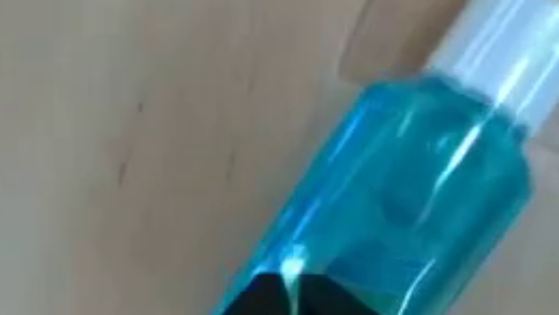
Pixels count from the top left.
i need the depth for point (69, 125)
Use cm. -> 14.0 cm
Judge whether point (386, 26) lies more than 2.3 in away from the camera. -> Yes
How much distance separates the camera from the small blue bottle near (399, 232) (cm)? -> 12.4 cm
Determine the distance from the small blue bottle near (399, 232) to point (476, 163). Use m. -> 0.018 m
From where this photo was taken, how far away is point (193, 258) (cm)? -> 14.0 cm
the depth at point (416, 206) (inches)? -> 4.9 in
